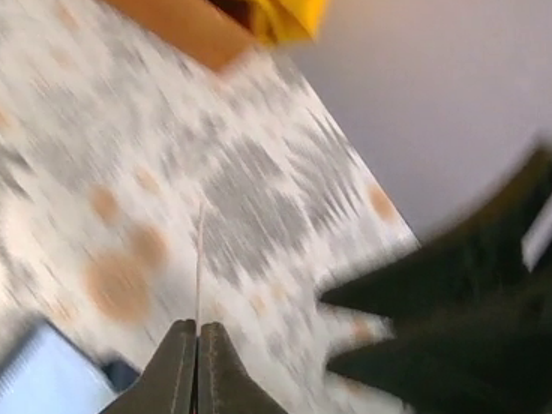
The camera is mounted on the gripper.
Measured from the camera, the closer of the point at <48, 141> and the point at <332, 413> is the point at <48, 141>.
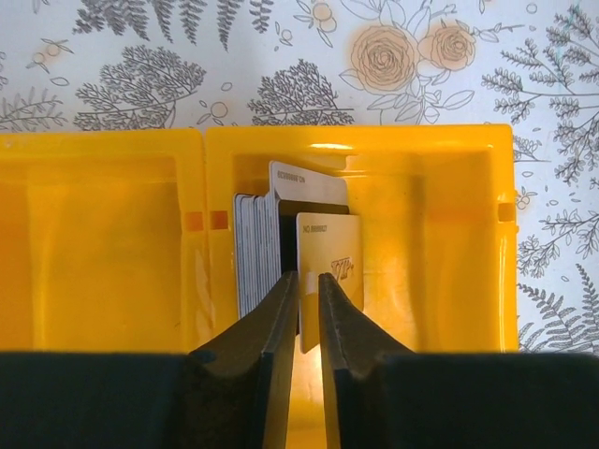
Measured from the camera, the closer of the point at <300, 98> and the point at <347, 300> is the point at <347, 300>.
